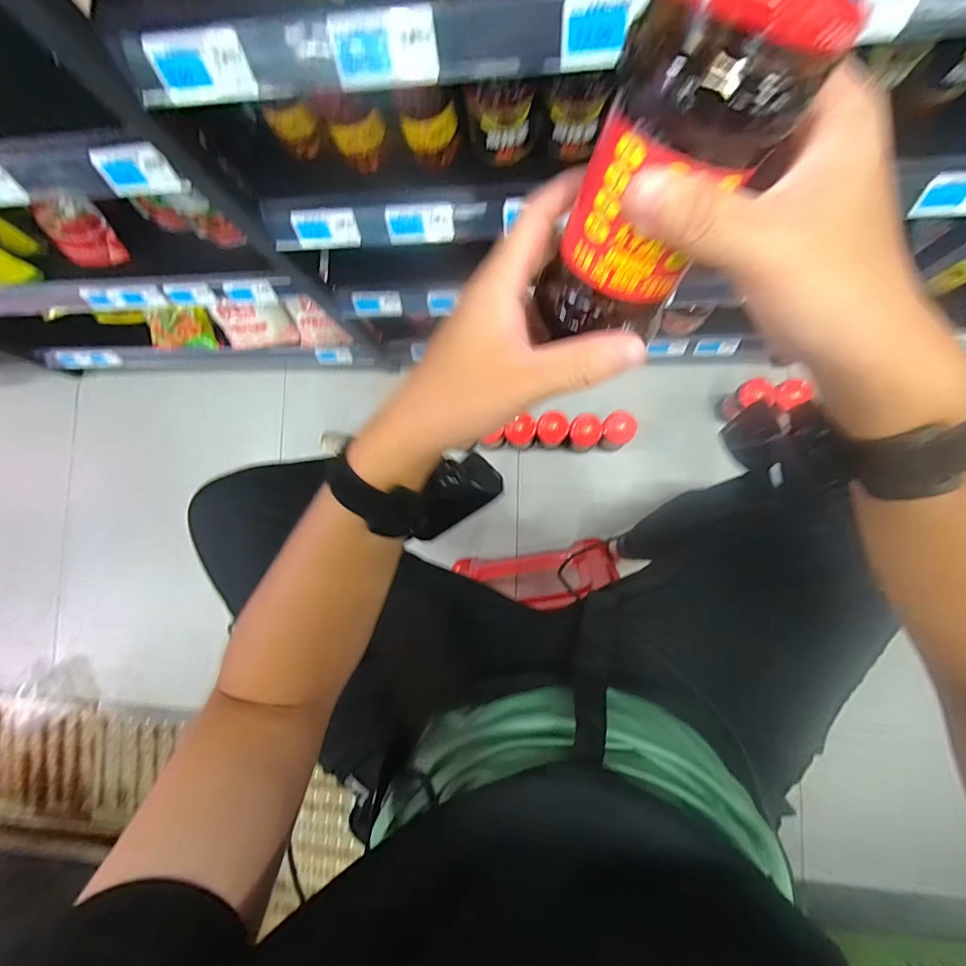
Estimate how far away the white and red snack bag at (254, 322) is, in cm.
94.0
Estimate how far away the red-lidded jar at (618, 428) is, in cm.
94.9
